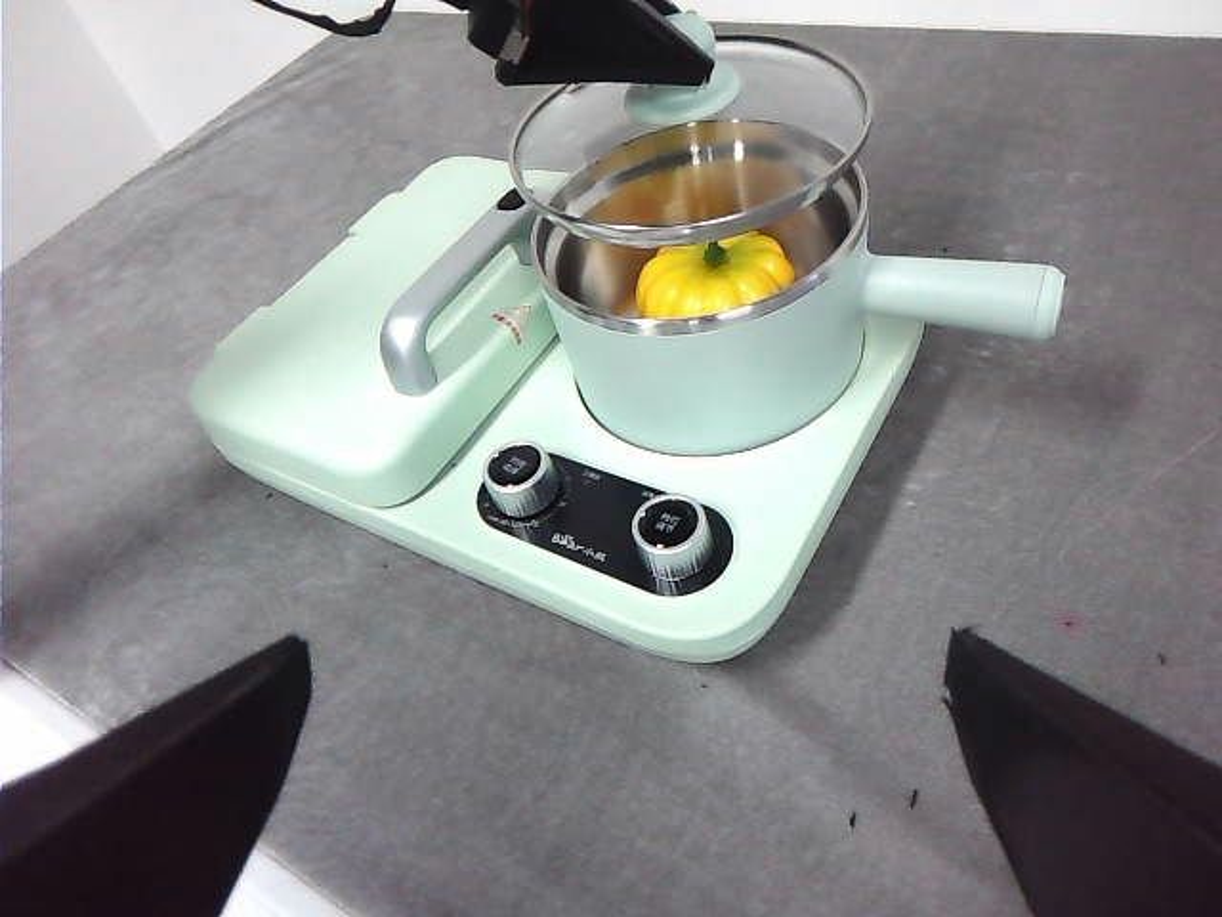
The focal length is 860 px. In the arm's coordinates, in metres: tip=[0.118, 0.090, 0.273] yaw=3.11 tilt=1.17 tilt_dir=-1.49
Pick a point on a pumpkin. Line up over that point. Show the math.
Pumpkin: pixel (713, 277)
Going straight down, the gripper lands: below the picture
Offset right in the picture ≈ 0.006 m
Offset up in the picture ≈ 0.299 m
Picture right, in the arm's axes = (cos(yaw), sin(yaw)) = (cos(3.11), sin(3.11)) = (-1.000, 0.032)
Picture up, in the arm's axes = (-sin(yaw), cos(yaw)) = (-0.032, -1.000)
Move = offset right × picture right + offset up × picture up = 0.006 × (-1.000, 0.032) + 0.299 × (-0.032, -1.000) = (-0.016, -0.299) m
Goal = tip + move = (0.118, 0.090) + (-0.016, -0.299) = (0.102, -0.209) m
Distance to move = √((-0.016)² + (-0.299)²) = 0.299 m
Lined up to begin with (within 0.02 m)? 0.299 ≥ 0.02, so no
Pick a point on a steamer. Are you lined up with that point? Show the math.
Steamer: pixel (707, 383)
Going straight down, the gripper lands: below the picture
Offset right in the picture ≈ -0.002 m
Offset up in the picture ≈ 0.224 m
Picture right, in the arm's axes = (cos(yaw), sin(yaw)) = (cos(3.11), sin(3.11)) = (-1.000, 0.032)
Picture up, in the arm's axes = (-sin(yaw), cos(yaw)) = (-0.032, -1.000)
Move = offset right × picture right + offset up × picture up = -0.002 × (-1.000, 0.032) + 0.224 × (-0.032, -1.000) = (-0.005, -0.224) m
Goal = tip + move = (0.118, 0.090) + (-0.005, -0.224) = (0.113, -0.134) m
Distance to move = √((-0.005)² + (-0.224)²) = 0.224 m
Lined up (within 0.02 m)? 0.224 ≥ 0.02, so no
